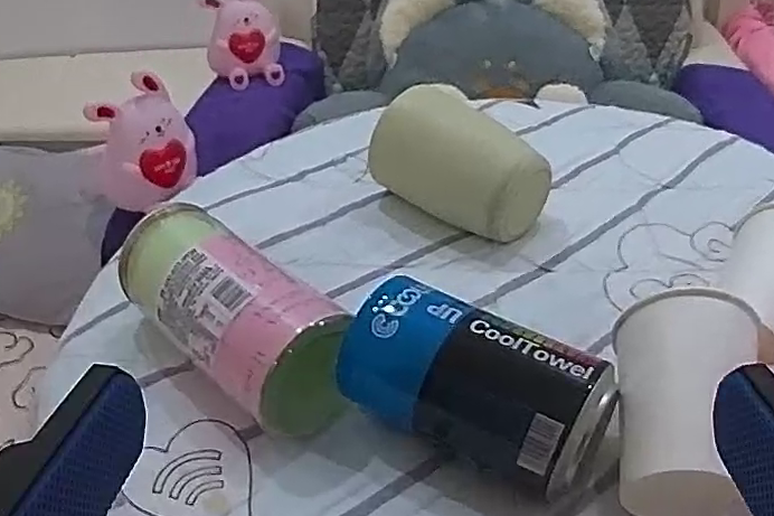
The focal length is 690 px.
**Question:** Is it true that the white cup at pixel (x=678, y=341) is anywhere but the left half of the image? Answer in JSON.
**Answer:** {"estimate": "yes"}

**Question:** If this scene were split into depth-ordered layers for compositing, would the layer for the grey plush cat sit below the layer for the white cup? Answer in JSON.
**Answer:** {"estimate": "yes"}

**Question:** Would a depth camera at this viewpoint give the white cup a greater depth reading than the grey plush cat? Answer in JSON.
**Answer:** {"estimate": "no"}

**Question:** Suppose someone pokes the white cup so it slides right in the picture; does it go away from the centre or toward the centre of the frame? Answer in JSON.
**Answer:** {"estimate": "away from the centre"}

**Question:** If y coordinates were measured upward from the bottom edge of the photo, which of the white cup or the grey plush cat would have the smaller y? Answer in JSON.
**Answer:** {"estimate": "the white cup"}

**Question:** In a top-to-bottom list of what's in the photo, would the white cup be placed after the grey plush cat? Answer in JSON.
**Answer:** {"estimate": "yes"}

